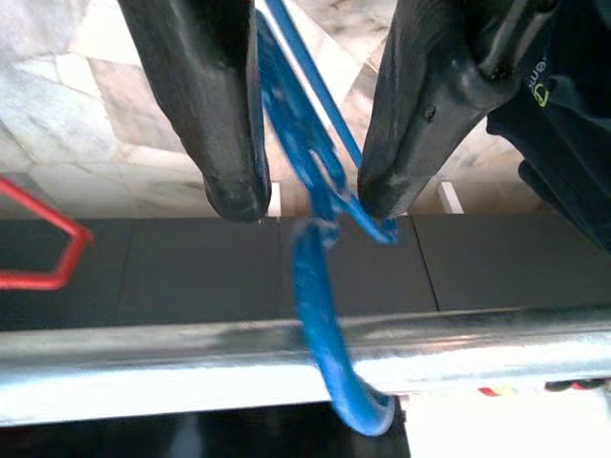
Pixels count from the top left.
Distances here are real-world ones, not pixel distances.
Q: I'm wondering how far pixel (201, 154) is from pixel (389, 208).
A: roughly 51 mm
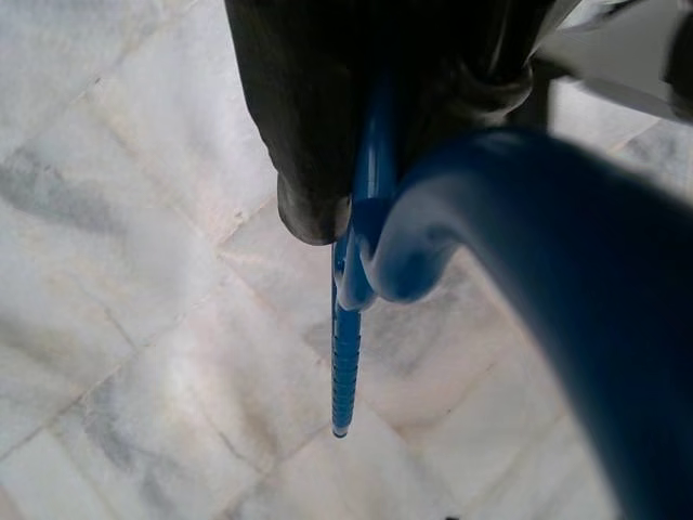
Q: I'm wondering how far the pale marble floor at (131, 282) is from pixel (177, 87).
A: roughly 285 mm
